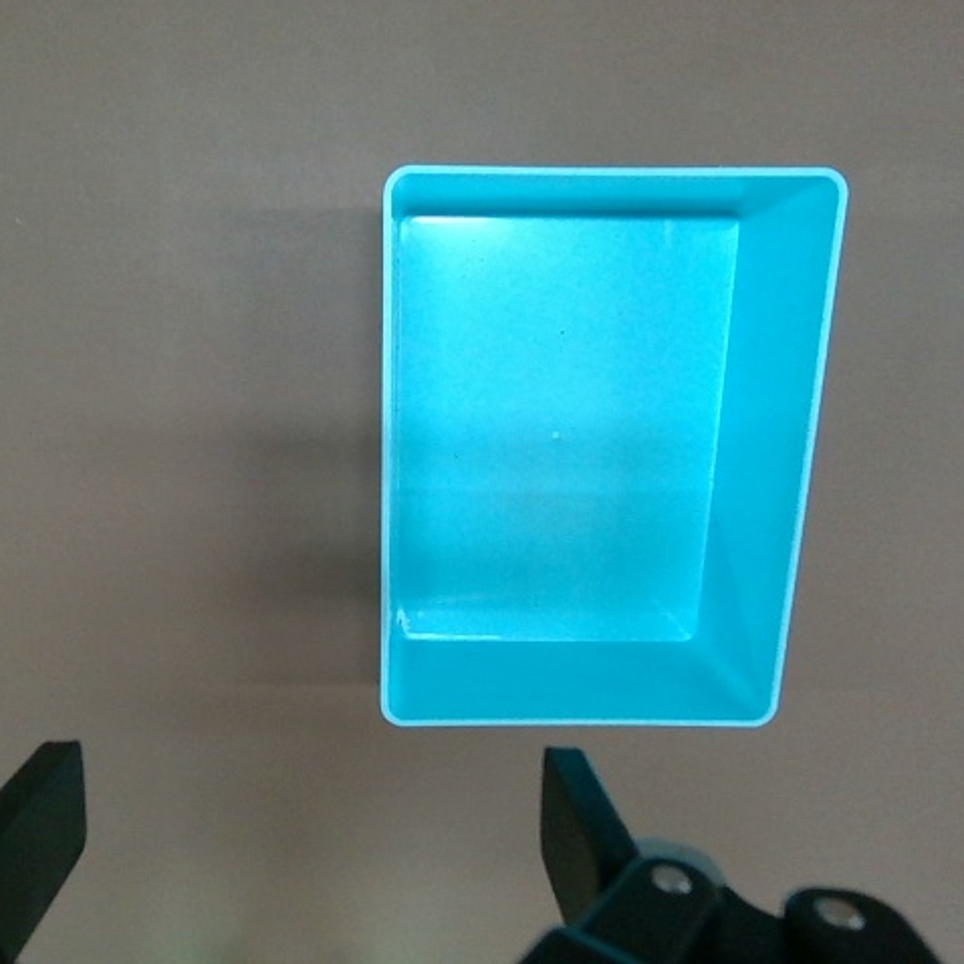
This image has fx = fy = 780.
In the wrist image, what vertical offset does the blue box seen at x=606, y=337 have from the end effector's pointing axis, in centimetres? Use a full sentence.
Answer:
The gripper's vertical error to the blue box seen at x=606, y=337, expressed in its own frame, is 11.4 centimeters up.
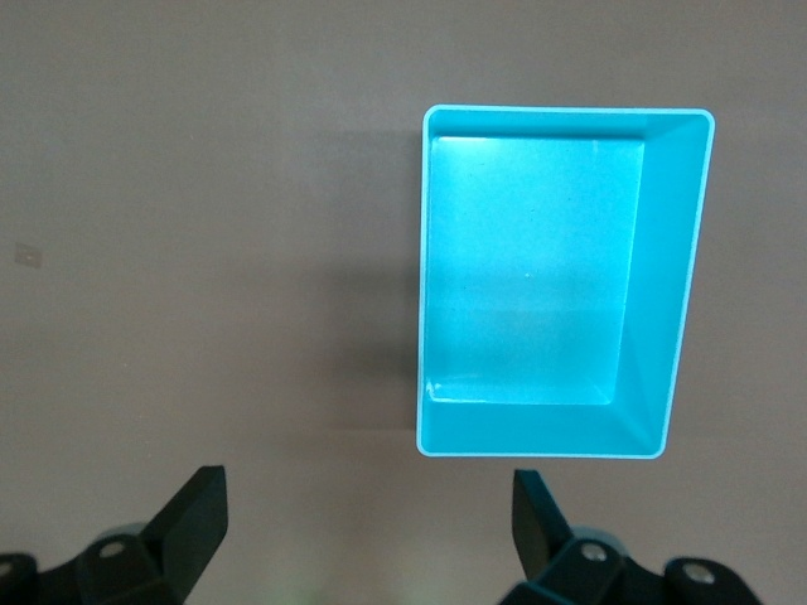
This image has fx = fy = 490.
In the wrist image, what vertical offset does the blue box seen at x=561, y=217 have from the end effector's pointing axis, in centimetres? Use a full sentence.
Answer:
The gripper's vertical error to the blue box seen at x=561, y=217, expressed in its own frame, is 11.0 centimeters up.
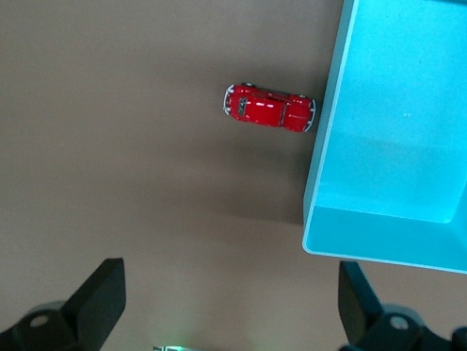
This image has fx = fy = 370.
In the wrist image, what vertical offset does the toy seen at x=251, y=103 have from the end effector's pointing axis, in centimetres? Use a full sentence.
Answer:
The gripper's vertical error to the toy seen at x=251, y=103, expressed in its own frame, is 6.8 centimeters up.
